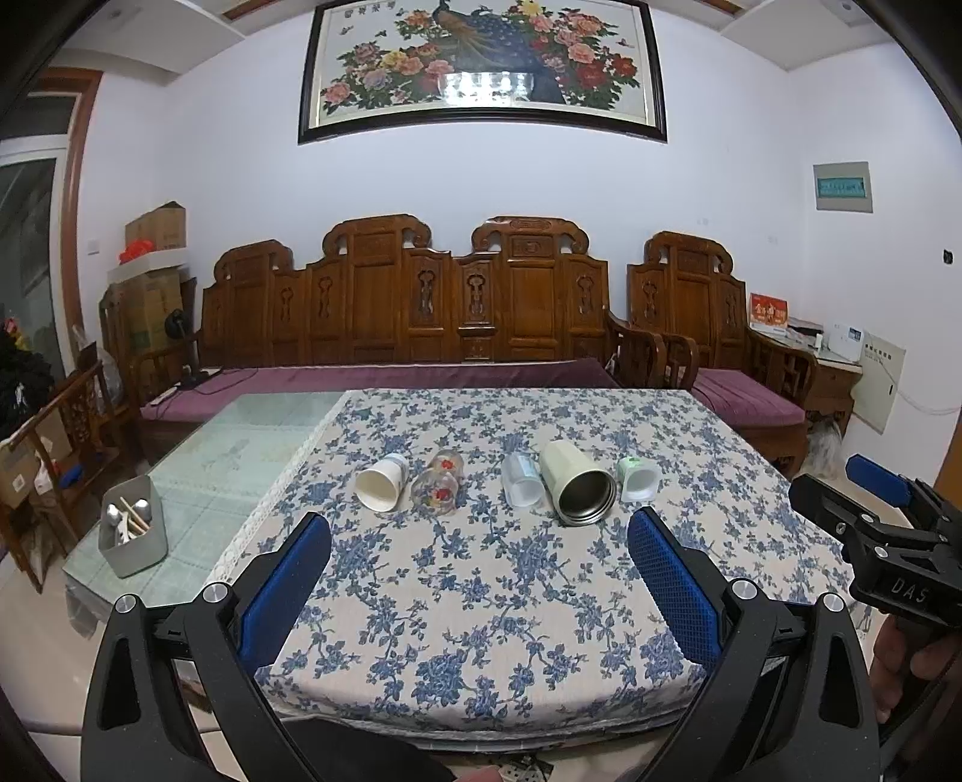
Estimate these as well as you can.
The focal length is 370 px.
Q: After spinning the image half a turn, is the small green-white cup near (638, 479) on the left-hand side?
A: yes
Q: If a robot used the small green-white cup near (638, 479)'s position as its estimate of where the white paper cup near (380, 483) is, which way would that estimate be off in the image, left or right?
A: right
